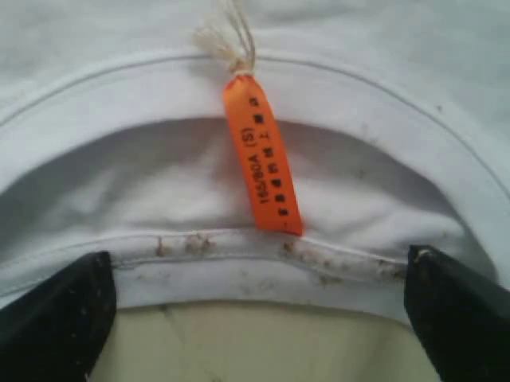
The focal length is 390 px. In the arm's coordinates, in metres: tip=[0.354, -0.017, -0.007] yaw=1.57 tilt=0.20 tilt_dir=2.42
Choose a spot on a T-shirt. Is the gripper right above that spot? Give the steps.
T-shirt: at (386, 91)
Spot straight below the gripper: (254, 265)
Error right in the image ~ 0.042 m
Error up in the image ~ 0.056 m
Image right, in the arm's axes = (cos(yaw), sin(yaw)) = (cos(1.57), sin(1.57)) = (0.001, 1.000)
Image up, in the arm's axes = (-sin(yaw), cos(yaw)) = (-1.000, 0.001)
Move = error right * image right + error up * image up = 0.042 * (0.001, 1.000) + 0.056 * (-1.000, 0.001) = (-0.056, 0.042) m
Goal = tip + move = (0.354, -0.017) + (-0.056, 0.042) = (0.298, 0.025) m
Distance to move = sqrt((-0.056)**2 + 0.042**2) = 0.070 m
Lined up (within 0.02 m)? 0.070 >= 0.02, so no
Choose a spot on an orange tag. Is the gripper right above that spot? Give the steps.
Orange tag: at (253, 127)
Spot straight below the gripper: (254, 265)
Error right in the image ~ -0.002 m
Error up in the image ~ 0.046 m
Image right, in the arm's axes = (cos(yaw), sin(yaw)) = (cos(1.57), sin(1.57)) = (0.001, 1.000)
Image up, in the arm's axes = (-sin(yaw), cos(yaw)) = (-1.000, 0.001)
Move = error right * image right + error up * image up = -0.002 * (0.001, 1.000) + 0.046 * (-1.000, 0.001) = (-0.046, -0.002) m
Goal = tip + move = (0.354, -0.017) + (-0.046, -0.002) = (0.308, -0.019) m
Distance to move = sqrt((-0.046)**2 + (-0.002)**2) = 0.046 m
Lined up (within 0.02 m)? 0.046 >= 0.02, so no
